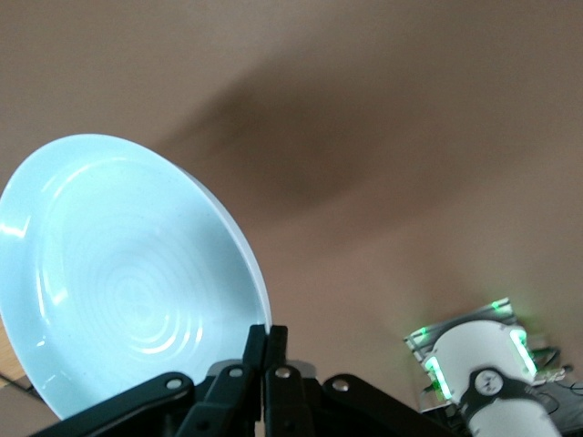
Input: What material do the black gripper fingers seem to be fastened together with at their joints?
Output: Metal screws
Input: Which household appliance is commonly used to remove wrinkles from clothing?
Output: An iron
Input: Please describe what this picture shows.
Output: A black gripper holds a shiny, pale blue round dish against a plain brownish background, while a white robotic device with glowing green lights is visible at the lower right.
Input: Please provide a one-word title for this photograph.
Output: Robotics
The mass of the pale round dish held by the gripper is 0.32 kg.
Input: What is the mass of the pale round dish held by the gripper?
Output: 0.32 kg
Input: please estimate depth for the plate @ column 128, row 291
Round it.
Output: 8 in.
